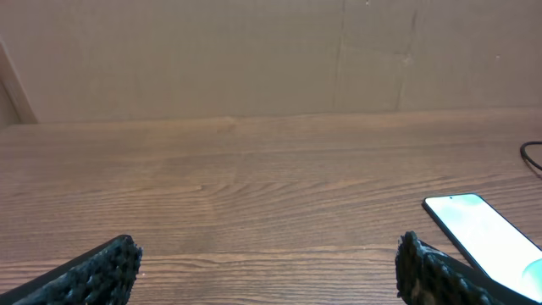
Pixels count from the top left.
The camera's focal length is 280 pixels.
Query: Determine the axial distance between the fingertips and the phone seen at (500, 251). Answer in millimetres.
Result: Around 138 millimetres.
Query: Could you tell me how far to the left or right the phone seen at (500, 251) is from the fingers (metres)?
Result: Right by 0.237 metres.
